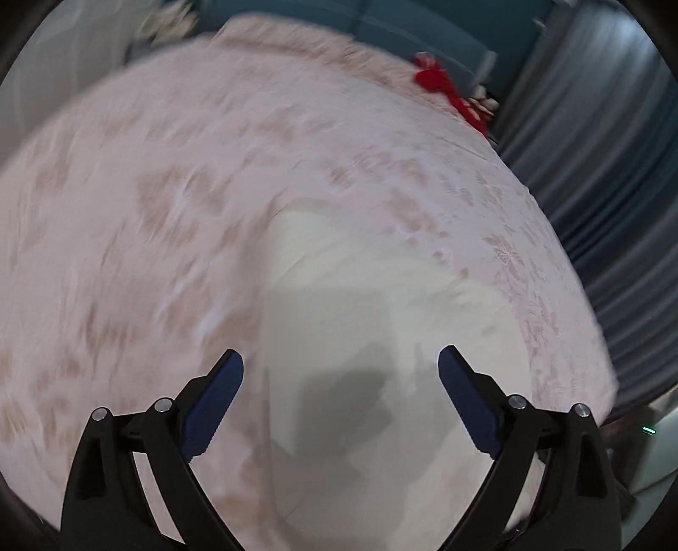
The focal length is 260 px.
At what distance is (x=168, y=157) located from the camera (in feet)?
0.922

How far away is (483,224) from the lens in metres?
0.477

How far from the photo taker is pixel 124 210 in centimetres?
21.7

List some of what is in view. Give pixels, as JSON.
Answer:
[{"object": "coat", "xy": [360, 339]}]

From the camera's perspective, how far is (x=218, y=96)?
0.425 metres

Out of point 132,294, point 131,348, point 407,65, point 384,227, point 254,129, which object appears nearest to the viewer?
point 131,348

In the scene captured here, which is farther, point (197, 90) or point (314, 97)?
point (314, 97)

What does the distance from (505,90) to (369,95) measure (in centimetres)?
160.7

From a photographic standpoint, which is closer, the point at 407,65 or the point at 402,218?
the point at 402,218

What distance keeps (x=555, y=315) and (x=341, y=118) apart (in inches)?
25.43

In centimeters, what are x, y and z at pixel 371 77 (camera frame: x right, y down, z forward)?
(15.2, -93.7, 96.2)

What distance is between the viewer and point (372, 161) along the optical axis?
0.441 metres

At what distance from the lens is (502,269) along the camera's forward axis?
1.336 feet

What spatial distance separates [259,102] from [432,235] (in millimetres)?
447

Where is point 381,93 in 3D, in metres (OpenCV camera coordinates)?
(0.166, -0.730, 0.847)

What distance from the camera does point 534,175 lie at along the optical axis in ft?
4.036

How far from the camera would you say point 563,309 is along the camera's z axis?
448 mm

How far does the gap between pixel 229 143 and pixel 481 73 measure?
184.7 centimetres
